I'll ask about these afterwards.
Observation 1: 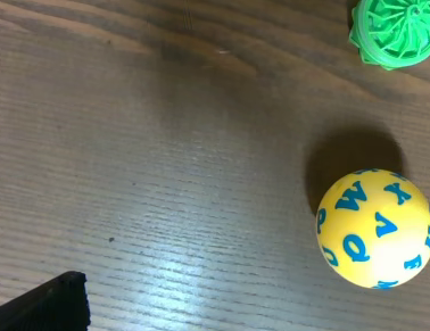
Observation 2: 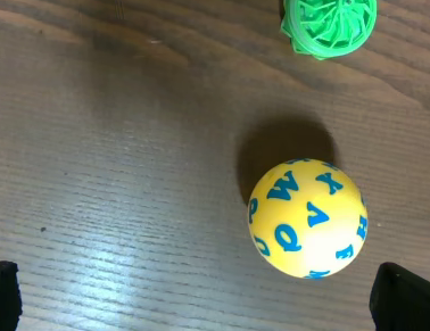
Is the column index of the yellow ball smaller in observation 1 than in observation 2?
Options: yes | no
no
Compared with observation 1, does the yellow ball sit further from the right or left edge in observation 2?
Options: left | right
right
